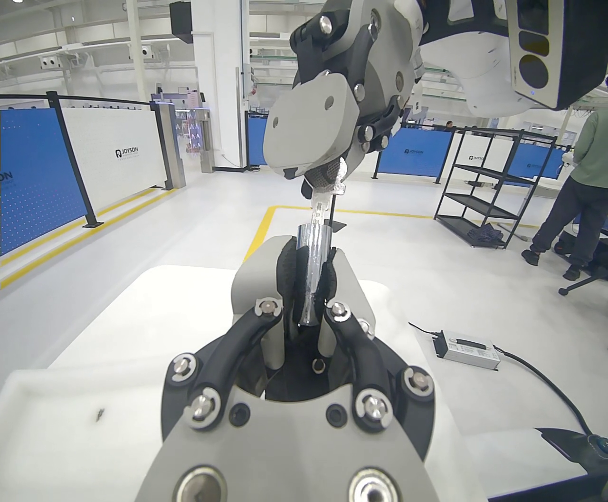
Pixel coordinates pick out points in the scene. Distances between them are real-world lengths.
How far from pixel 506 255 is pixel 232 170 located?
4.662 metres

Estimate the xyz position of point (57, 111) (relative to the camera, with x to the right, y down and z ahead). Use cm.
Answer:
(-202.8, -125.0, 177.8)

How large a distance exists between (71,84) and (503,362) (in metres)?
7.458

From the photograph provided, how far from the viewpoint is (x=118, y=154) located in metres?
2.498

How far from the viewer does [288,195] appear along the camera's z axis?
349.2 cm

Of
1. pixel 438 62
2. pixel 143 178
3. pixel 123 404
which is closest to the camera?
pixel 438 62

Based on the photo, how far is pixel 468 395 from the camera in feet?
3.075

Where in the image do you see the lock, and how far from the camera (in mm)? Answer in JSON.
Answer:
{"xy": [311, 273], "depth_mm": 112}

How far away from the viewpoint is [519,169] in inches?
158.89

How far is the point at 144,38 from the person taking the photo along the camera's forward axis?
157.97 inches

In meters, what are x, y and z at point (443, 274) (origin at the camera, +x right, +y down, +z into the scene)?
(1.233, 0.153, 1.802)

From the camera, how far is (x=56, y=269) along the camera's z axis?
5.263 ft

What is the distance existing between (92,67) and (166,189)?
330.8cm

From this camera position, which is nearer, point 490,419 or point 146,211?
point 490,419

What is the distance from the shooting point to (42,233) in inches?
69.34

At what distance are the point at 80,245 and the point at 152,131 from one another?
6.190 feet

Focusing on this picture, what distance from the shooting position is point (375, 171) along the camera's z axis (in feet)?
15.886

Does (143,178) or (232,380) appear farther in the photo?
(143,178)
